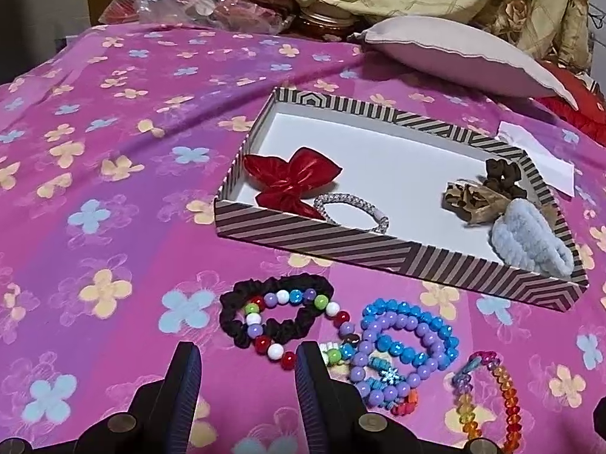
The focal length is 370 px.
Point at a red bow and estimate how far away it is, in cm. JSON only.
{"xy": [308, 168], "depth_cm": 32.4}
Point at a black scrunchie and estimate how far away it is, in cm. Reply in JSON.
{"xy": [281, 332], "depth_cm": 23.1}
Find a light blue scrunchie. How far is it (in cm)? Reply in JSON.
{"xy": [523, 239], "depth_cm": 26.1}
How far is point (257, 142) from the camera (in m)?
0.365
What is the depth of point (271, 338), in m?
0.226
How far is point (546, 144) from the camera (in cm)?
46.3
